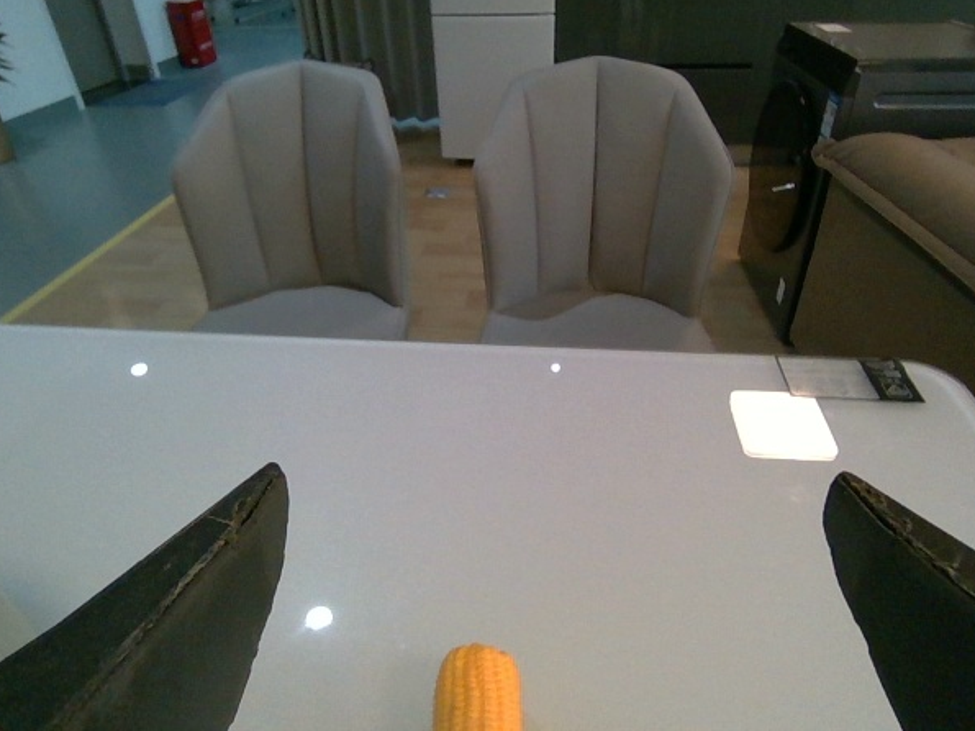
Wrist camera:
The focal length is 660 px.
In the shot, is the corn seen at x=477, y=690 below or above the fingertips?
below
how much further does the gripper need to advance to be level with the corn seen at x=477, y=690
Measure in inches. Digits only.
5.4
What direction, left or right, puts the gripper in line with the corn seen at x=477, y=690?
left
